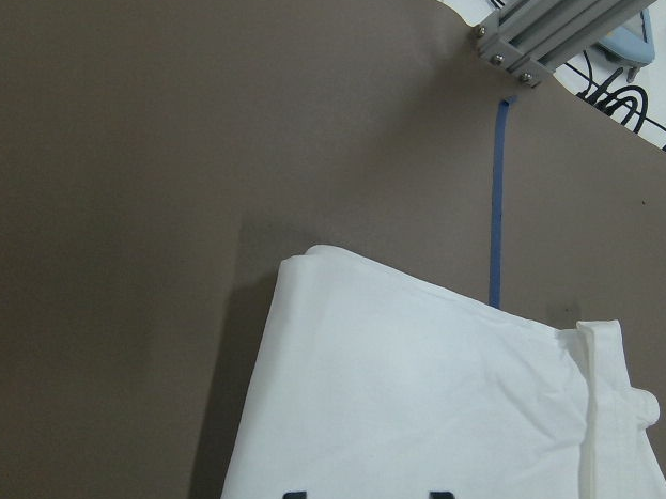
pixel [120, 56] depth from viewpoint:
10.3 inches
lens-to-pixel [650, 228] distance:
18.3 inches
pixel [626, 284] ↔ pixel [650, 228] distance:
3.2 inches
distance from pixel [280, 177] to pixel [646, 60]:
24.8 inches
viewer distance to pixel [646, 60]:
26.3 inches
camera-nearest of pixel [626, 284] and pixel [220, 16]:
pixel [220, 16]
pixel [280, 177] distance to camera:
11.3 inches
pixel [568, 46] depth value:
15.2 inches
